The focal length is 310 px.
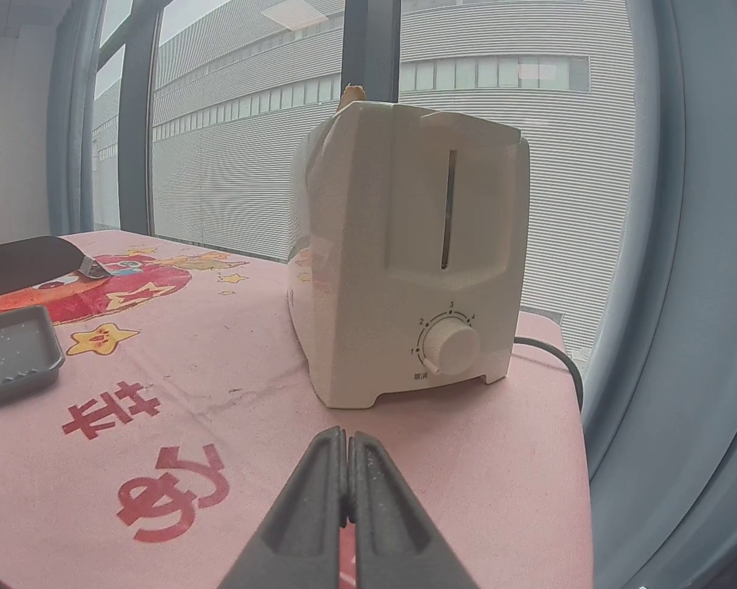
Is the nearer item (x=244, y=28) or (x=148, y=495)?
(x=148, y=495)

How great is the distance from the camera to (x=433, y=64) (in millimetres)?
576

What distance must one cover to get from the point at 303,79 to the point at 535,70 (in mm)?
627

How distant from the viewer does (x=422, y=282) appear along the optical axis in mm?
155

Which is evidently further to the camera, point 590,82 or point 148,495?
point 590,82

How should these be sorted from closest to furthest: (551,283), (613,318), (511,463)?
(511,463) < (613,318) < (551,283)

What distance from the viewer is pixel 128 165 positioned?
1.296 m

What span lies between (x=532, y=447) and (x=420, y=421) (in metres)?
0.062

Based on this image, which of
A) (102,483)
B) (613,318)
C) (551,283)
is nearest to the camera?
(102,483)

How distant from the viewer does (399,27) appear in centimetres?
62.2

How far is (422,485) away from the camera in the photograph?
0.124 metres

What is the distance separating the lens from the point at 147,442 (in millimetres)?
124

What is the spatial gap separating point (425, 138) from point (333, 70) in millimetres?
797

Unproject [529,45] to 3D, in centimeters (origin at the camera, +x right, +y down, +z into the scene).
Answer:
(33.1, -49.0, 46.9)

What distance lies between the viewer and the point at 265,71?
831 mm

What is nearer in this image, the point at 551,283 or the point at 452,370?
the point at 452,370

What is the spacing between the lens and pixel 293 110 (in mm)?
812

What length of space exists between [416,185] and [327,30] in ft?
2.947

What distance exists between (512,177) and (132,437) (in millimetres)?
246

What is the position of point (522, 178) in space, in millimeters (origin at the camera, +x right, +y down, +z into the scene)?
(91, -67, 164)

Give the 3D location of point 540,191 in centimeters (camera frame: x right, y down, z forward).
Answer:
(33.3, -19.4, 53.6)

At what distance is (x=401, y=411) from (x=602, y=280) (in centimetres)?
54.4

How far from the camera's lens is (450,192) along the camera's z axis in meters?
0.148
